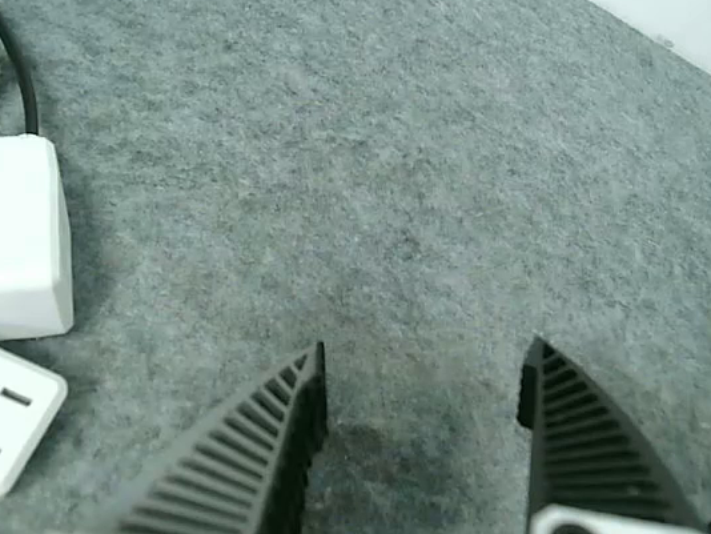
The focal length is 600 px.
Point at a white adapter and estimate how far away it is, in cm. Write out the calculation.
Location: (16, 231)
Edge pixels: (10, 138), (19, 339)
Apparent size = sqrt((19 - 10)^2 + (339 - 138)^2) = 201 px
True size ≈ 5.4 cm
Distance = focal length * true size / apparent size = 600 * 5.4 / 201 = 16.1 cm
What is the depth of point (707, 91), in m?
0.434
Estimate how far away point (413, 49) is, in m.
0.304
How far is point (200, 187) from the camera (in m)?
0.211
